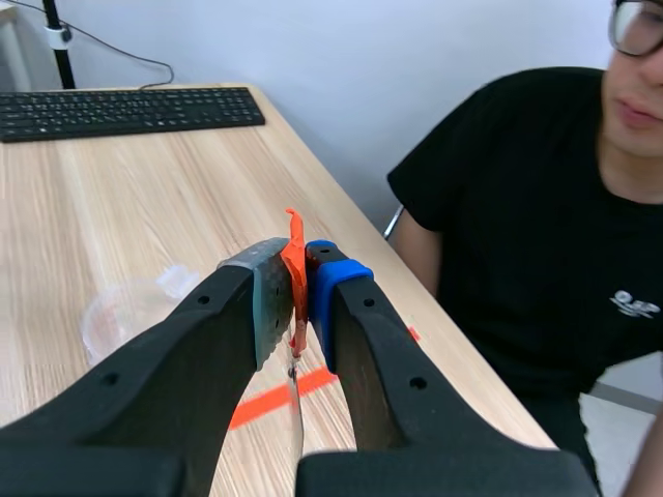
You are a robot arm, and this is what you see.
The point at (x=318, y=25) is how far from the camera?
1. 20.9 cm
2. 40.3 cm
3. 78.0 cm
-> 3
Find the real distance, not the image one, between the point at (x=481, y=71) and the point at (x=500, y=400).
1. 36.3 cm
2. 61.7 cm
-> 2
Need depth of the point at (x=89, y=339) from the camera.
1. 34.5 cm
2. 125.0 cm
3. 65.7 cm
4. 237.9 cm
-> 1
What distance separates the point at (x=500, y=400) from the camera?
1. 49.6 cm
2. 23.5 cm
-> 1
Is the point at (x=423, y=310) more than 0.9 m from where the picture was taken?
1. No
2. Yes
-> 1
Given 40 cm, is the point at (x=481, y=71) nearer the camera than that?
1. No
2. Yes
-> 1
